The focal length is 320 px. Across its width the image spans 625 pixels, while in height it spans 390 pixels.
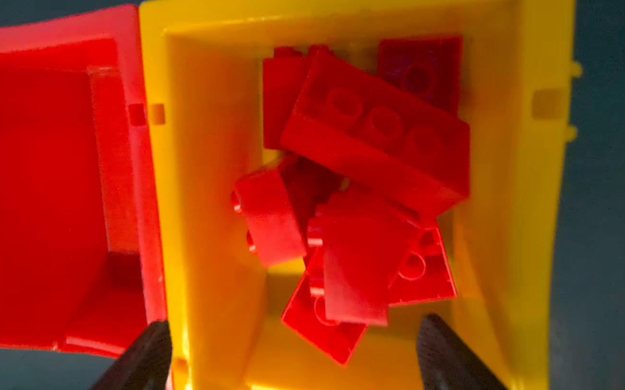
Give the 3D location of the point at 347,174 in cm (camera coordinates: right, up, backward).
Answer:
(1.1, 0.7, -11.3)

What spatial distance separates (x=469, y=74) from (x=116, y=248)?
0.225m

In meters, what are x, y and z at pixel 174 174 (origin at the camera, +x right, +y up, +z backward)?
(-0.047, 0.007, -0.105)

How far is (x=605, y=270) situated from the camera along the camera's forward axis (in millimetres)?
160

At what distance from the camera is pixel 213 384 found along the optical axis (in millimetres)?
137

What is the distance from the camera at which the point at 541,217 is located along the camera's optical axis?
89mm

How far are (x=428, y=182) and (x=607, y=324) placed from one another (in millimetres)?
126

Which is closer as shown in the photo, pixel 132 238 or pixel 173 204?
pixel 173 204

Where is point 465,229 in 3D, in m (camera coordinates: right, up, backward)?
(0.062, -0.012, -0.143)

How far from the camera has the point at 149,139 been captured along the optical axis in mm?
105

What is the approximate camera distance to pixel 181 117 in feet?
0.343

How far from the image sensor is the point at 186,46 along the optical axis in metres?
0.104

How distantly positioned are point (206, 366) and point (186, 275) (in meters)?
0.040

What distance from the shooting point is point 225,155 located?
132 millimetres

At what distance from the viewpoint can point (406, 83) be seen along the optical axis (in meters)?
0.131

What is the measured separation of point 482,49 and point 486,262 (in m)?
0.067

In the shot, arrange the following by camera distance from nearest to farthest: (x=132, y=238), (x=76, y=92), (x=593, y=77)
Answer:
(x=593, y=77)
(x=76, y=92)
(x=132, y=238)

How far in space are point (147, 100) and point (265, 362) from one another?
0.130m

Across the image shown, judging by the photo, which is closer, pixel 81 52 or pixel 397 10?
pixel 397 10

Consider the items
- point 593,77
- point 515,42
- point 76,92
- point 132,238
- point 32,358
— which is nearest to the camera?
point 515,42

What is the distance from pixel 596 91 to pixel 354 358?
0.501 feet

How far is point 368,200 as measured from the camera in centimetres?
11.5
